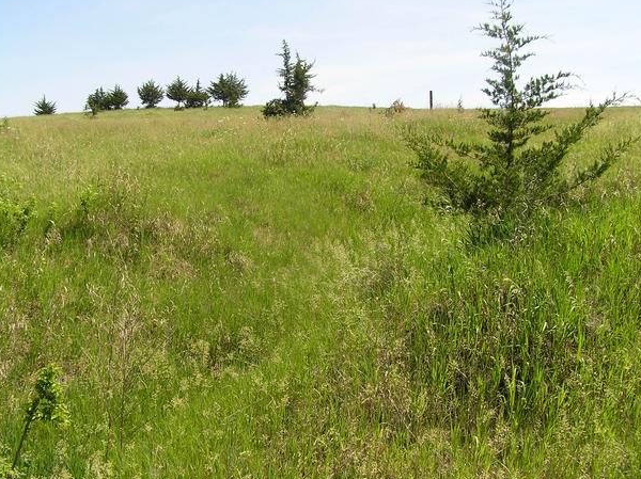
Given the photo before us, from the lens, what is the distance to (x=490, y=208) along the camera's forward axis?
4.89 meters

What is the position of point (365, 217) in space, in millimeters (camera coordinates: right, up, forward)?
(686, 338, 7204)

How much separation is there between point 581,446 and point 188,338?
304cm

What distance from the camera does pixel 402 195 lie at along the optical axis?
7.79m

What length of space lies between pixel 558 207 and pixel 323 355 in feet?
9.58

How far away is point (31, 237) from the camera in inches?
213

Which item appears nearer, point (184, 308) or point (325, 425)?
point (325, 425)

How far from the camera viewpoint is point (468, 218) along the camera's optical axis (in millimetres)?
5134

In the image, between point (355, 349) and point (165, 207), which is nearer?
point (355, 349)

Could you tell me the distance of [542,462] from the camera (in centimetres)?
221

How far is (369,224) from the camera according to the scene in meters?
6.90

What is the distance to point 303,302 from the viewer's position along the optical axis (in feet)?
15.0

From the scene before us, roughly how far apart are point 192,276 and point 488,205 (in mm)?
3233

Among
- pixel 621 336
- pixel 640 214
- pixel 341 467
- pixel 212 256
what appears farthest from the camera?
pixel 212 256

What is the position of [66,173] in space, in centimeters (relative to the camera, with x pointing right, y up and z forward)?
(-406, 106, 774)

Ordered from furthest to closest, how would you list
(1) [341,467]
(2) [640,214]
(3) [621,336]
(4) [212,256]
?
(4) [212,256] → (2) [640,214] → (3) [621,336] → (1) [341,467]

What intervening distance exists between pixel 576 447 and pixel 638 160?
5922 millimetres

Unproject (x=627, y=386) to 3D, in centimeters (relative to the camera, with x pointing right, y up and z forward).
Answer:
(161, -77, 247)

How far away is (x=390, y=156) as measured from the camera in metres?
10.1

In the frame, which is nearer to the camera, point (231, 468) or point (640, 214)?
point (231, 468)

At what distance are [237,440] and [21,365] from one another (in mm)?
2012

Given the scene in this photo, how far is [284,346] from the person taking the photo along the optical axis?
3714 mm

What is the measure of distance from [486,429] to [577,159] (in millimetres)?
6971
